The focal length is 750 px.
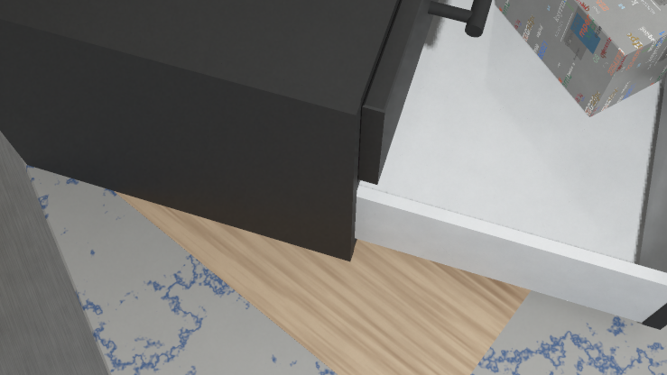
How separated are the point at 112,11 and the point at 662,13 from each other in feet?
1.22

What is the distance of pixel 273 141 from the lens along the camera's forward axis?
1.353 ft

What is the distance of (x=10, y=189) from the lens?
4.149 feet

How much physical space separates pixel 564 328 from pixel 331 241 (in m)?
0.17

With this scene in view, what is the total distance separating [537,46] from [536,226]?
0.15 metres

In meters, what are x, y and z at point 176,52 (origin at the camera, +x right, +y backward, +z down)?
(-0.080, -0.379, -0.068)

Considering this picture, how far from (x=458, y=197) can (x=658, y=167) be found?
14.8 cm

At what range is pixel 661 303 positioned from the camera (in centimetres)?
47.4

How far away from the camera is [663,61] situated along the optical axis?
1.838 ft

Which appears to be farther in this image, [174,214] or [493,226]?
[174,214]

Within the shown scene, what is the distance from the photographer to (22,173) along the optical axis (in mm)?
1278

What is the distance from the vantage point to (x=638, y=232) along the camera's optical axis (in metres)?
0.54

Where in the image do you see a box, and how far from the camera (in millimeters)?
(597,18), 521 millimeters

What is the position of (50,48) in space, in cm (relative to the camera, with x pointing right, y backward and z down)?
(-15.1, -39.9, -7.4)

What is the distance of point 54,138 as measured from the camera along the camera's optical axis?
0.51 m

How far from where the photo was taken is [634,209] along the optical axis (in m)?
0.55
